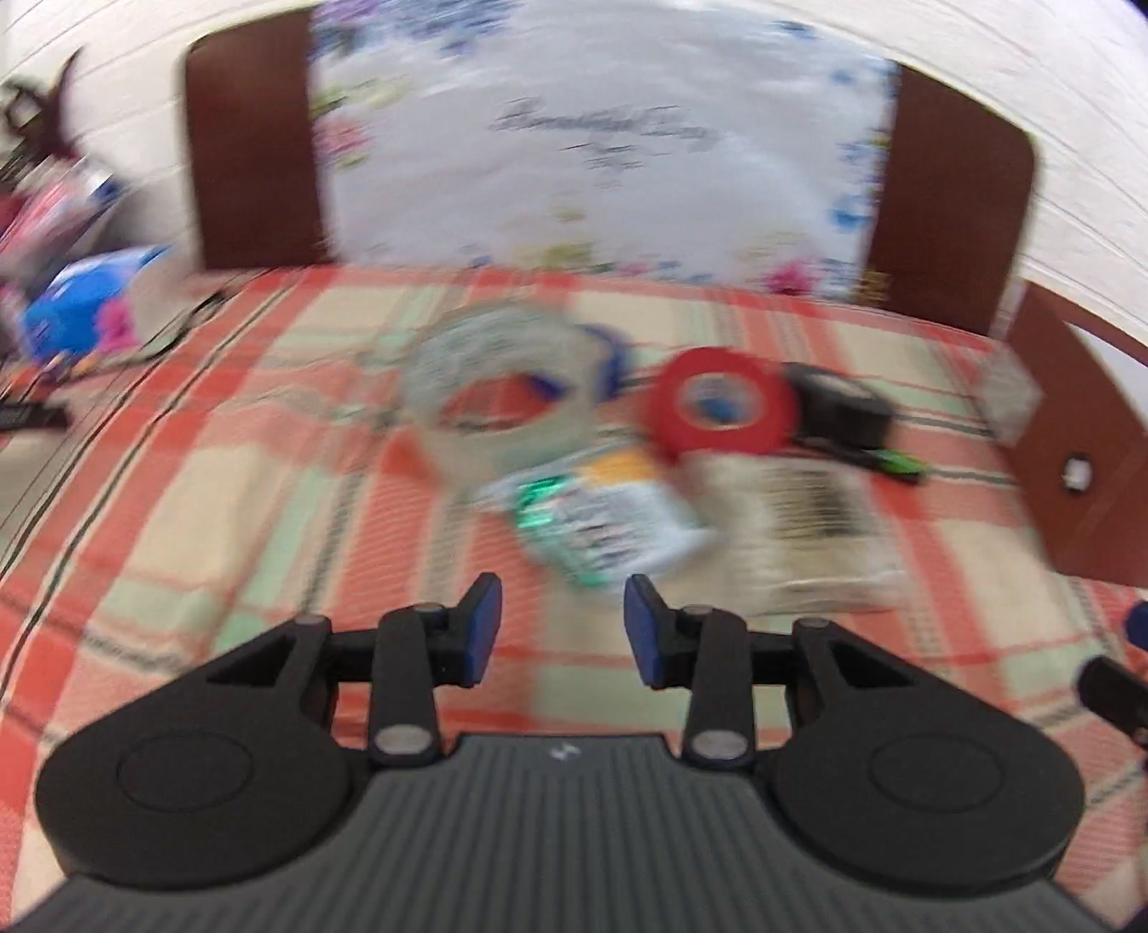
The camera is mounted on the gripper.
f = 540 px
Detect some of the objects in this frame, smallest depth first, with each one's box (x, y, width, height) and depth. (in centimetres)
1. clear plastic packet: [685, 454, 221, 162], 18.2 cm
2. clear plastic packet: [477, 441, 235, 150], 18.7 cm
3. black tape roll: [784, 362, 111, 87], 24.2 cm
4. red tape roll: [647, 347, 151, 115], 24.6 cm
5. clear tape roll: [400, 301, 206, 189], 24.9 cm
6. blue tape roll: [530, 325, 101, 77], 27.1 cm
7. white floral cloth: [311, 0, 585, 298], 34.9 cm

